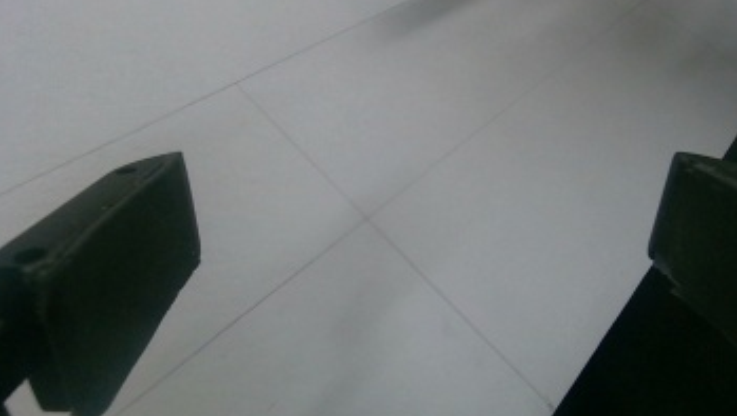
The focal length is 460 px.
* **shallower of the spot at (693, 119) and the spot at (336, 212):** spot at (336, 212)
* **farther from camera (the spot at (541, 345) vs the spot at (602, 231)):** spot at (602, 231)
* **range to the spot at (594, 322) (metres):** 0.197
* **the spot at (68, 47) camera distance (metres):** 0.215
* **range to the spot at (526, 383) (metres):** 0.178
